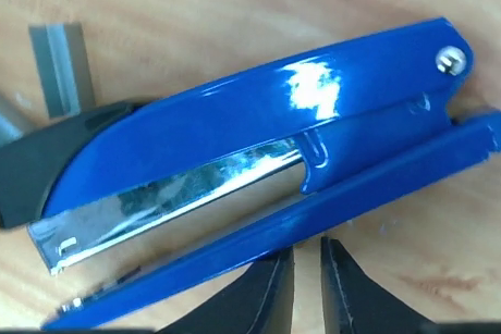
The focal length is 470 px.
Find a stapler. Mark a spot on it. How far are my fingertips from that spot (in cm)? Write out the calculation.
Where the fingertips would meet: at (293, 250), depth ~ 14.9 cm
Stapler: at (334, 109), depth ~ 11.1 cm
Ahead = object depth - fingertip depth = 11.1 - 14.9 = -3.8 cm
Right of the fingertips ~ 1.1 cm
Down from the fingertips ~ -3.8 cm
Total distance = sqrt(ahead**2 + right**2 + down**2) = sqrt((-3.8)**2 + 1.1**2 + (-3.8)**2) = 5.5 cm
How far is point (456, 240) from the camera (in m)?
0.142
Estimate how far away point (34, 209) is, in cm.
13.2
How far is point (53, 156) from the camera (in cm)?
12.9
